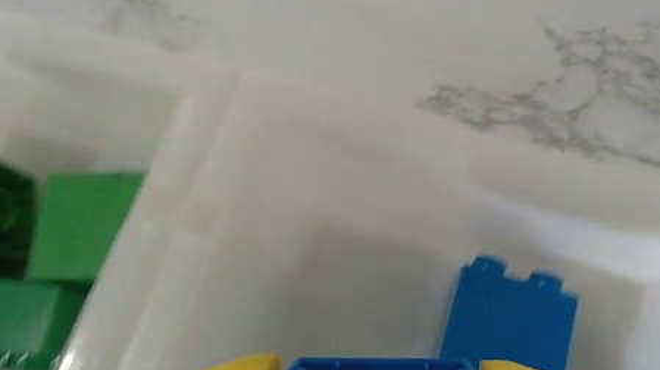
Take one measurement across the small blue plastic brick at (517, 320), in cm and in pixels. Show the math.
Real size ≈ 3.1 cm
Opposite edges: (452, 305), (571, 333)
Apparent size = √((571 - 452)² + (333 - 305)²) = 122 px
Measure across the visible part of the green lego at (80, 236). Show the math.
Real size ≈ 3.2 cm
Opposite edges: (68, 282), (97, 174)
Apparent size = √((97 - 68)² + (282 - 174)²) = 112 px
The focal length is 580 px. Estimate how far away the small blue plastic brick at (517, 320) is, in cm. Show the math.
Depth = focal length · real size / apparent size = 580 · 3.1 / 122 = 14.7 cm
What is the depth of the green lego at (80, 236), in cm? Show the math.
Depth = focal length · real size / apparent size = 580 · 3.2 / 112 = 16.6 cm
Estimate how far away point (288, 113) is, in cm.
12.6
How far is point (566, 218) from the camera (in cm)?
13.1
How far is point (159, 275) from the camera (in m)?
0.11
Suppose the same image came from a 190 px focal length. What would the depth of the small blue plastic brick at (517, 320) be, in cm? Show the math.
Depth = focal length · real size / apparent size = 190 · 3.1 / 122 = 4.8 cm
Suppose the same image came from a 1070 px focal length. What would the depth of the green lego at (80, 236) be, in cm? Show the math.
Depth = focal length · real size / apparent size = 1070 · 3.2 / 112 = 30.6 cm
